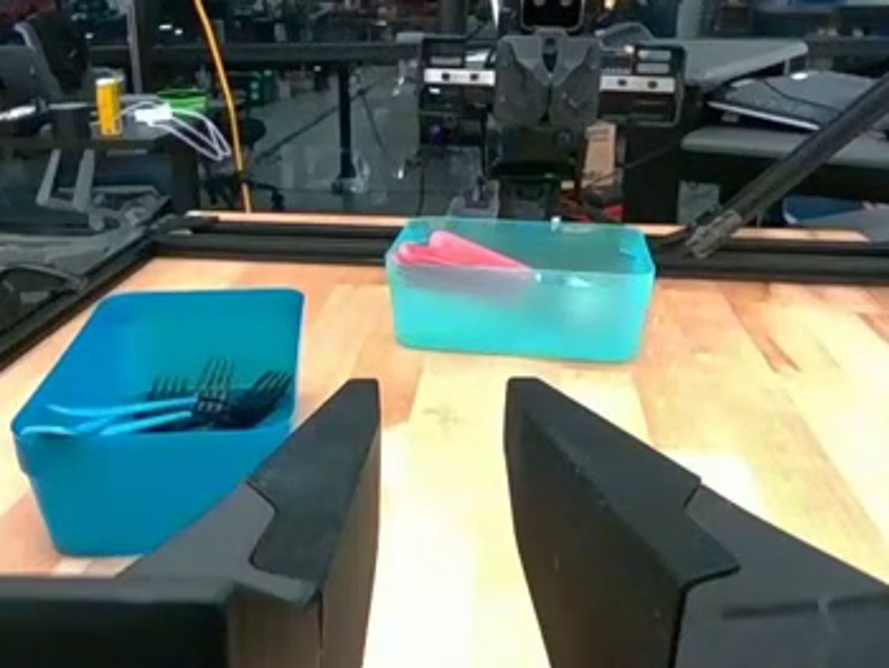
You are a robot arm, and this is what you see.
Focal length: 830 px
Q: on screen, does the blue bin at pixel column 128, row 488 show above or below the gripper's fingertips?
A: The blue bin at pixel column 128, row 488 appears below the gripper's fingertips in the camera image.
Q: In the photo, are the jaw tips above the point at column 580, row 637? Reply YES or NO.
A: YES.
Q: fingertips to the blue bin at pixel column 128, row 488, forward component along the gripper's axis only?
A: Roughly 212 millimeters ahead of the tips.
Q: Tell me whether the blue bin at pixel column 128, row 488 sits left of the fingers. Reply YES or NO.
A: YES
